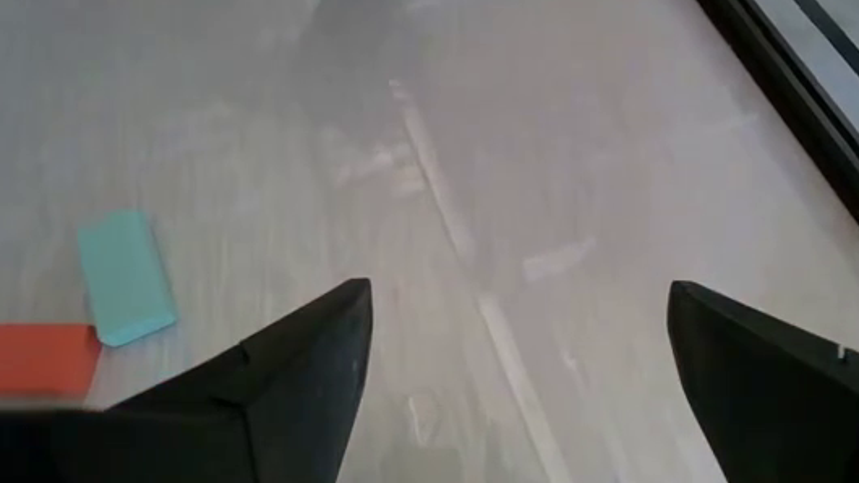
the teal block at (127, 281) left or right of hand = Left.
TCP to the teal block at (127, 281) along tool axis = 126 mm.
L/R of the red block at (18, 359) w.r.t. gripper = Left.
fingers to the red block at (18, 359) forward along the gripper's axis = 97 mm.
